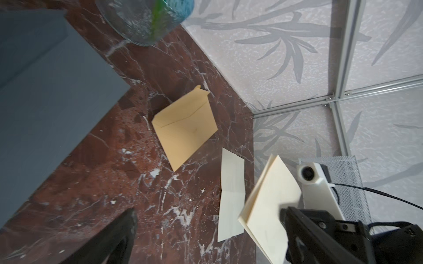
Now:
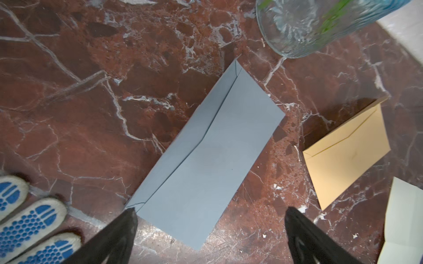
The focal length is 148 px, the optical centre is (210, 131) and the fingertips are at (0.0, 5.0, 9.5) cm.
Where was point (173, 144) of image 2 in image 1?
out of view
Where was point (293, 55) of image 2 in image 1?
[135, 41]
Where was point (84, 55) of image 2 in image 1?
out of view
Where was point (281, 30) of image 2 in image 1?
[121, 16]
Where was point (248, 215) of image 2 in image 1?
[88, 182]
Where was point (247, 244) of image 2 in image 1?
[88, 215]
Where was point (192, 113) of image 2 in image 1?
out of view
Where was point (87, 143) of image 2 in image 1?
out of view
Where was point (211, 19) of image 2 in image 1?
out of view
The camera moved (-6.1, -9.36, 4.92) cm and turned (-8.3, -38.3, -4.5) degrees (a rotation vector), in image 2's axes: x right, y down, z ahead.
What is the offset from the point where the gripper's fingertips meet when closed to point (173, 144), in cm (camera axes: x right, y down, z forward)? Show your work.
Same point in image 1: out of view, so can't triangulate
Depth ≈ 18.0 cm
Right of the camera = (x - centre x) * depth / focal length = (173 - 210) * 18.0 / 148 = -4.5 cm
Down from the camera = (y - centre y) * depth / focal length = (144 - 131) * 18.0 / 148 = 1.6 cm
From the fingertips = (right, down, depth) - fingertips = (-4.5, 1.6, 18.0) - (0.0, 5.0, 9.5) = (-4.5, -3.4, 8.5) cm
Between the fingers? no
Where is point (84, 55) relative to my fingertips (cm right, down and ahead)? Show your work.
Same point in image 1: out of view, so can't triangulate
Depth ≈ 15.3 cm
Right of the camera ≈ -13.0 cm
Down from the camera ≈ -7.4 cm
From the fingertips = (right, down, depth) - fingertips = (-13.0, -7.4, 15.3) - (0.0, 5.0, 9.5) = (-13.0, -12.4, 5.8) cm
Between the fingers? no
